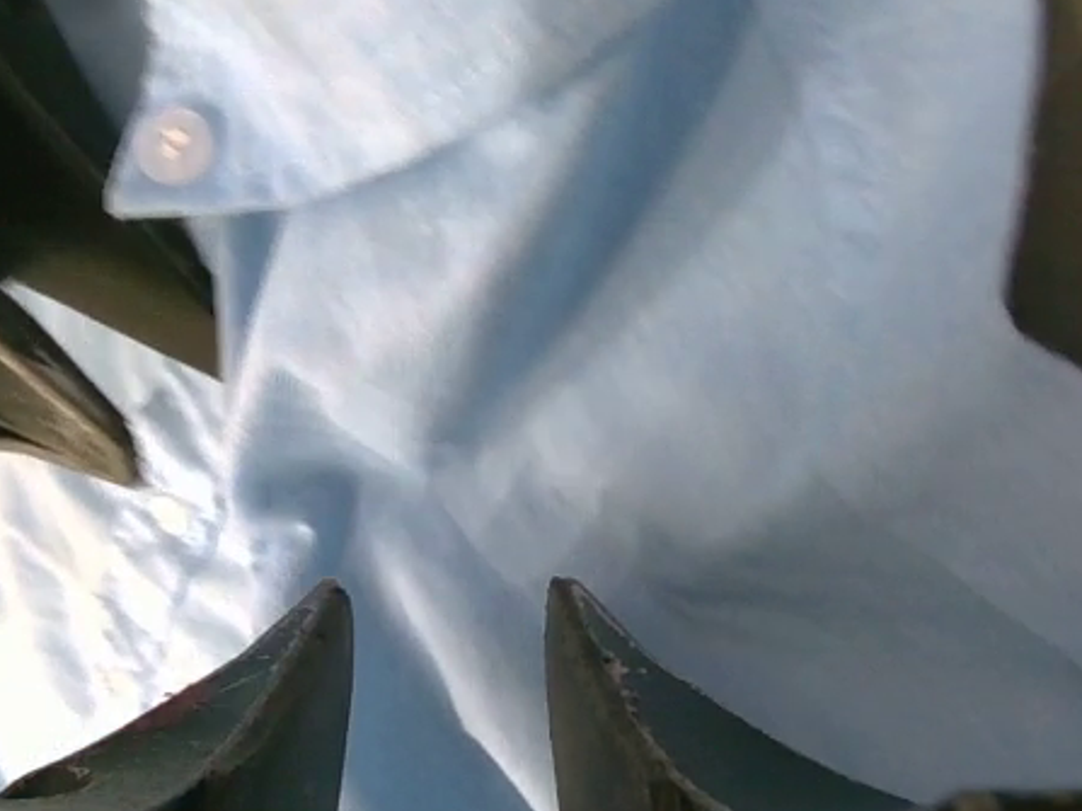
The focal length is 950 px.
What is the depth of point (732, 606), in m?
0.14
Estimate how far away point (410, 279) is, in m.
0.14
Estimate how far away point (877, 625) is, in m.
0.12
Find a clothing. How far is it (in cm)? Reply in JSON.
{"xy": [603, 206], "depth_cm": 12.5}
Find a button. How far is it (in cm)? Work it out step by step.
Pixel: (173, 146)
Opposite edges: (174, 107), (174, 185)
Apparent span = 185 - 107 = 78 px
Physical span ≈ 1.1 cm
Depth = focal length * physical span / apparent span = 950 * 1.1 / 78 = 13.4 cm
